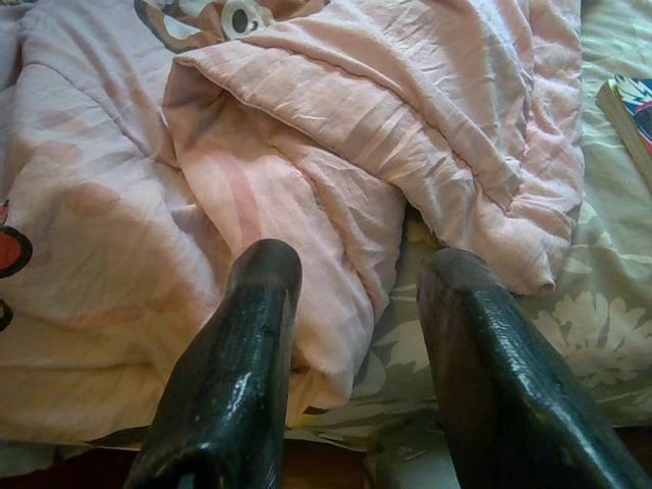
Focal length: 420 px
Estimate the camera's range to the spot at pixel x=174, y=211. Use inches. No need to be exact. 6 in
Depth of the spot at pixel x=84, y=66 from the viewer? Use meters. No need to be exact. 0.19 m
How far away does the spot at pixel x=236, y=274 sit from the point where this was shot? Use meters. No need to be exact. 0.08 m
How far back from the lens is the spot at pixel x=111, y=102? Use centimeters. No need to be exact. 19 cm
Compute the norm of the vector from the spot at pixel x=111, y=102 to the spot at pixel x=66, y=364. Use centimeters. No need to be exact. 12 cm
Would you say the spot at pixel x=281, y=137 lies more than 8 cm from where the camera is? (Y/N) Y
